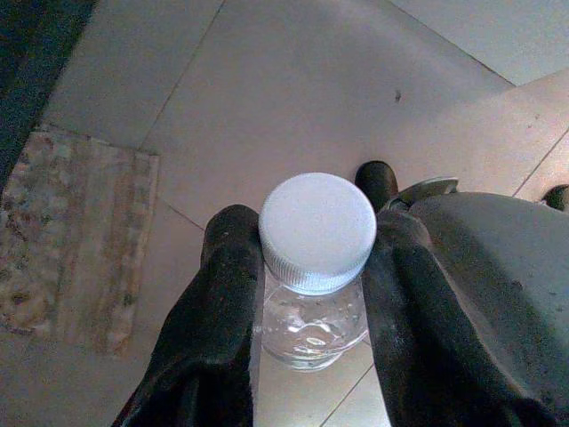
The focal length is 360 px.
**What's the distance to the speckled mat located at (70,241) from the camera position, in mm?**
722 millimetres

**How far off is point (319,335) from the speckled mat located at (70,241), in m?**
0.745 metres

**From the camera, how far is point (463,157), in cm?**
61.1 centimetres

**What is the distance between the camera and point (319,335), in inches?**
5.0 inches

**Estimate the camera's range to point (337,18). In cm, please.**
61.3 centimetres

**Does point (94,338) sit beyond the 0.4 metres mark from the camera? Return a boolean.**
true

